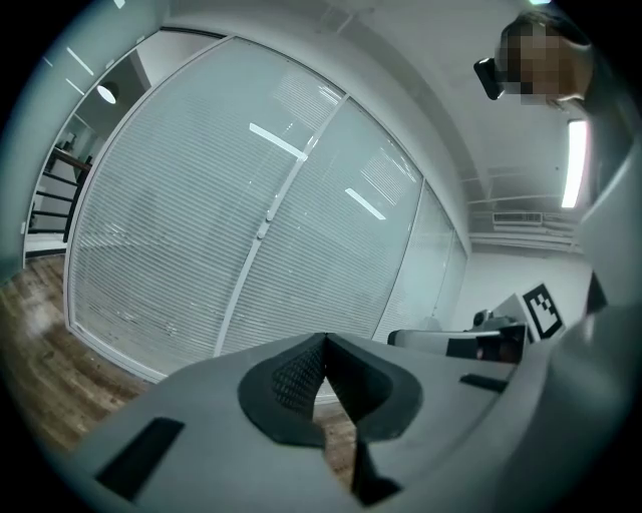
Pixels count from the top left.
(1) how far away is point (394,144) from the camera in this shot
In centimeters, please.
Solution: 114.9 centimeters
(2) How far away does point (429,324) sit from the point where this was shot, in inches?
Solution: 70.0 inches
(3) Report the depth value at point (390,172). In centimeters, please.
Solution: 113.8 centimeters
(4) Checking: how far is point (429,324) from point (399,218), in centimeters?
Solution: 164.0 centimeters
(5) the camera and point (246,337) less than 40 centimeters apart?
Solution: No
